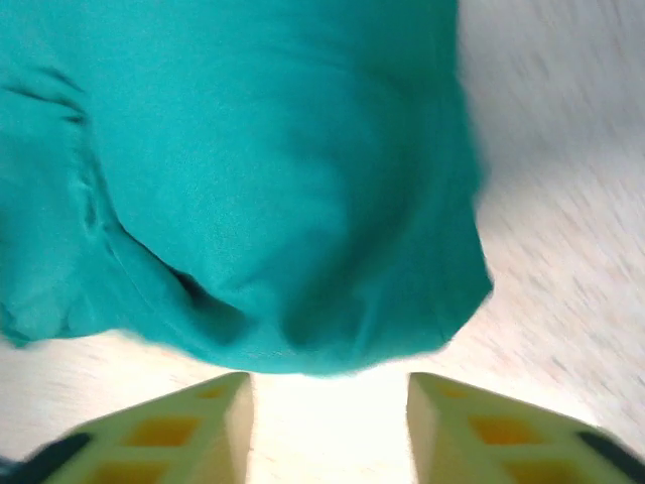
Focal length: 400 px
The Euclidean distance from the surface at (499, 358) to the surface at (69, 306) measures 13 inches.
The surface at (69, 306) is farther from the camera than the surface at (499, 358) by 5 inches.
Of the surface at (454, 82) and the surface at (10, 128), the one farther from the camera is the surface at (10, 128).
